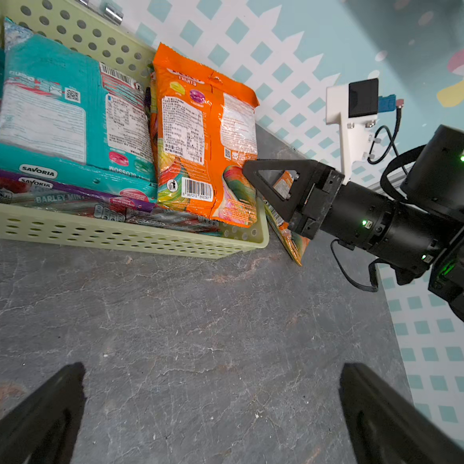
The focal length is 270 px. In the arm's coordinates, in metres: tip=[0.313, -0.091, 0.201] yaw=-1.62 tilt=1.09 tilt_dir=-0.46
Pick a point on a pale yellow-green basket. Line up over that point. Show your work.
Pale yellow-green basket: at (64, 20)
Going straight down, the gripper lands at: (74, 381)
Error right in the image ≈ -0.092 m
Error up in the image ≈ 0.294 m
Image right, in the arm's axes = (cos(yaw), sin(yaw)) = (cos(-1.62), sin(-1.62)) = (-0.049, -0.999)
Image up, in the arm's axes = (-sin(yaw), cos(yaw)) = (0.999, -0.049)
Move = error right × image right + error up × image up = -0.092 × (-0.049, -0.999) + 0.294 × (0.999, -0.049) = (0.298, 0.078) m
New position = tip + move = (0.313, -0.091) + (0.298, 0.078) = (0.611, -0.013) m
Length of the move = √(0.298² + 0.078²) = 0.308 m
Already lined up (within 0.02 m)? 0.308 ≥ 0.02, so no
